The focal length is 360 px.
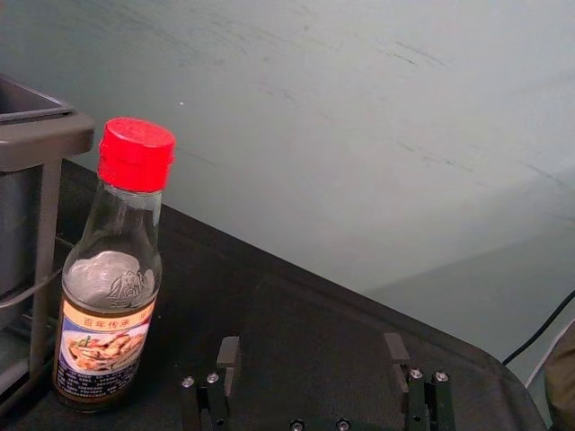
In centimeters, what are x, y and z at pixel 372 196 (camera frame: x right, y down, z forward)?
(16.6, -3.9, 68.7)

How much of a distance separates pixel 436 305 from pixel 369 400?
1.711ft

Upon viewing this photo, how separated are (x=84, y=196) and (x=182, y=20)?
1.381 ft

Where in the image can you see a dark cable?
(542, 328)

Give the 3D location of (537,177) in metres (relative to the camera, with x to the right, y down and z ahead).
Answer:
(0.440, -0.068, 0.614)

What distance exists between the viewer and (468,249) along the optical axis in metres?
0.694

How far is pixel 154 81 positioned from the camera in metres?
0.685

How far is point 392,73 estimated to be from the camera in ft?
1.935

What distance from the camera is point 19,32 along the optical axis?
0.707m

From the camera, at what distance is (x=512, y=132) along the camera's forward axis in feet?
1.944

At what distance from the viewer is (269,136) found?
2.234 ft

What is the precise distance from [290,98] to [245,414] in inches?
20.87

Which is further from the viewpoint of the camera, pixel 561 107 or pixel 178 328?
pixel 561 107

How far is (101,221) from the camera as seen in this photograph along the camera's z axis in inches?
6.64

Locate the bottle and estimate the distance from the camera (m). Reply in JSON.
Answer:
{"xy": [111, 287], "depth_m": 0.175}

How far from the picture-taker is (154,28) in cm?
64.4

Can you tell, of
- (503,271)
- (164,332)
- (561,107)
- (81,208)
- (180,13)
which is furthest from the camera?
(503,271)

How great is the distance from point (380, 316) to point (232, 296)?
0.543 feet
